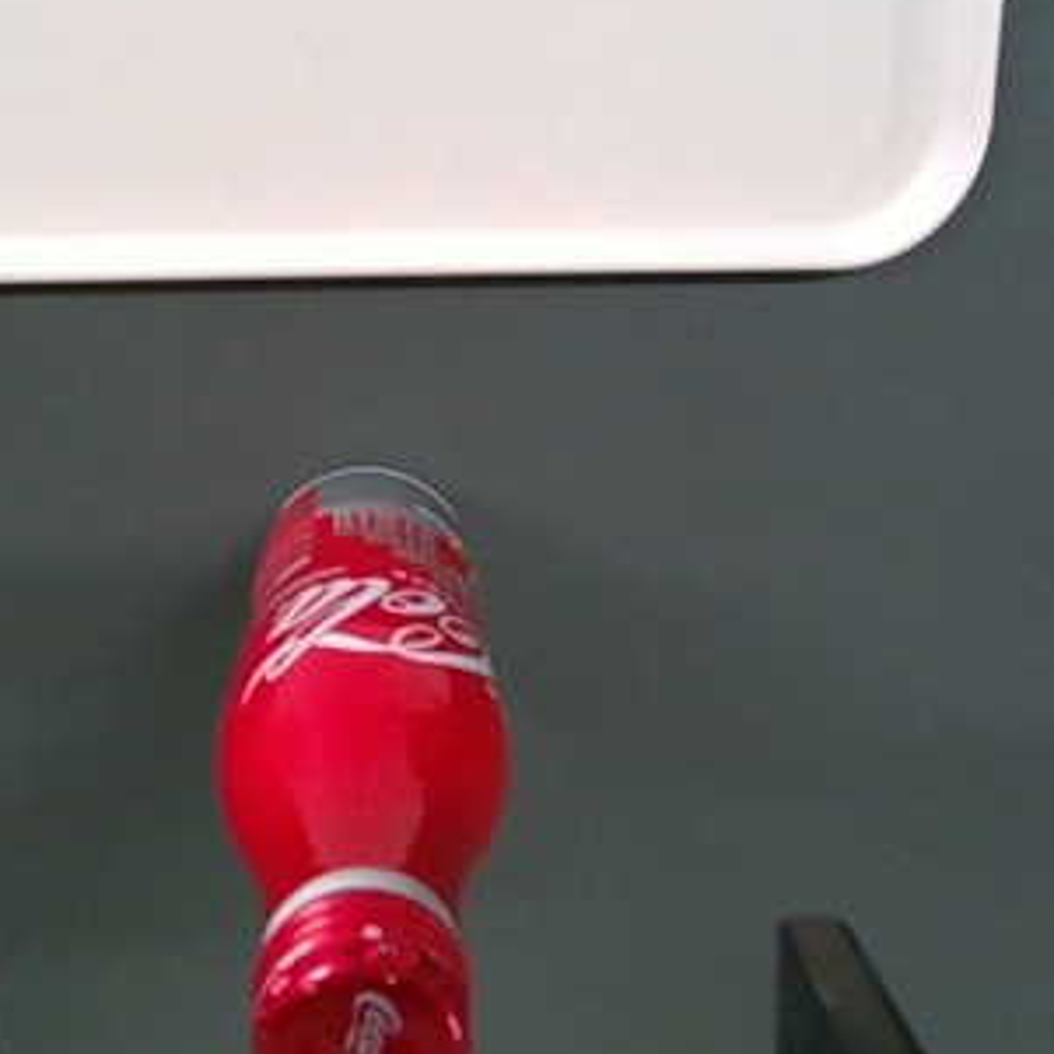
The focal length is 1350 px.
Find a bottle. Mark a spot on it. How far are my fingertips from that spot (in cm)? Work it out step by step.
Where the fingertips would meet: pixel (365, 945), depth ≈ 15.5 cm
Bottle: pixel (358, 740), depth ≈ 21.8 cm
Ahead = object depth − fingertip depth = 21.8 − 15.5 = 6.3 cm
Right of the fingertips ≈ -0.5 cm
Down from the fingertips ≈ -1.2 cm
Straight-line distance = √(ahead² + right² + down²) = √(6.3² + (-0.5)² + (-1.2)²) = 6.4 cm
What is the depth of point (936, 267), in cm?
33.4
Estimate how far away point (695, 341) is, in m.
0.334
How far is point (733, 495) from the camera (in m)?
0.346
